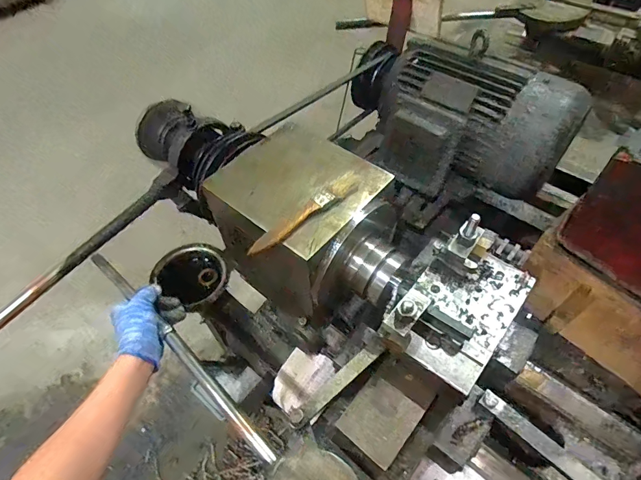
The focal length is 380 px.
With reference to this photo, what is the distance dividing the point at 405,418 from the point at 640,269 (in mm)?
340

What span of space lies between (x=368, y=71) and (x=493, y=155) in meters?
0.277

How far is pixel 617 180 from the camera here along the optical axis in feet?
1.406

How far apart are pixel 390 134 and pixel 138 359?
19.34 inches

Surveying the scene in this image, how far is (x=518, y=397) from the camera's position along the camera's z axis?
0.480 m

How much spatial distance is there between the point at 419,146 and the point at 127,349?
508mm

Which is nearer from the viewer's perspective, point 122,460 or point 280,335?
point 280,335

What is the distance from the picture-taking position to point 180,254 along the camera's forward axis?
683 mm

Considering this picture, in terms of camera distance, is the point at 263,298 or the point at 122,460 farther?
the point at 122,460

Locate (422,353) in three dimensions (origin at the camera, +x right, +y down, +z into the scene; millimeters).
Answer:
(111, 124, 417)

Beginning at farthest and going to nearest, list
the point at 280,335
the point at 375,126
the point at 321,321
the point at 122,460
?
the point at 122,460
the point at 375,126
the point at 280,335
the point at 321,321

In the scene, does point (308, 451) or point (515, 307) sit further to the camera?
point (515, 307)

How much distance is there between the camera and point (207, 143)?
1.873 feet

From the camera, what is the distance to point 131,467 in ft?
3.740

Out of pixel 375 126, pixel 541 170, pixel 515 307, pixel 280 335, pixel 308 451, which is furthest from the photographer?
pixel 375 126

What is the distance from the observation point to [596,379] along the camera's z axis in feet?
1.906

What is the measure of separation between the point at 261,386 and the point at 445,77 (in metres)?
0.604

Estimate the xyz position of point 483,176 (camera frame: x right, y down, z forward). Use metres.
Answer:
(0.265, -0.104, 0.622)

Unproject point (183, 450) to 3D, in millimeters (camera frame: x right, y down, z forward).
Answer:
(-422, 647, 1175)

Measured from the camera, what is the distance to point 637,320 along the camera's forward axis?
50.1cm

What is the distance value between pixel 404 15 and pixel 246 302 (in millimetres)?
704

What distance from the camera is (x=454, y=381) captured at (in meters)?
0.400

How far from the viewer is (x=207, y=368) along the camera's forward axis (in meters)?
0.637
